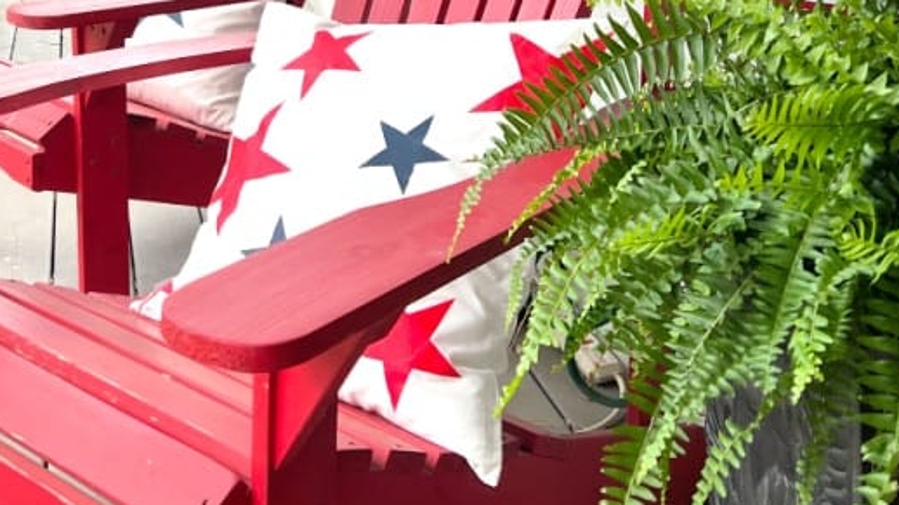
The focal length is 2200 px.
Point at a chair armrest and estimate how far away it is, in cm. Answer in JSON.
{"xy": [347, 275], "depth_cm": 184.8}
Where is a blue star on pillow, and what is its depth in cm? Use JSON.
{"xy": [405, 151], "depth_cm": 226.1}
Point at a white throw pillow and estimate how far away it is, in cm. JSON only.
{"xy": [368, 157], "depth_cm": 226.9}
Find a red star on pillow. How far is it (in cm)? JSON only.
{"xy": [245, 167], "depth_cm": 235.9}
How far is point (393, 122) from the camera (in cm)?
228.4
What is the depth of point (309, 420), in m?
1.88
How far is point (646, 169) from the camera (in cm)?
177.0
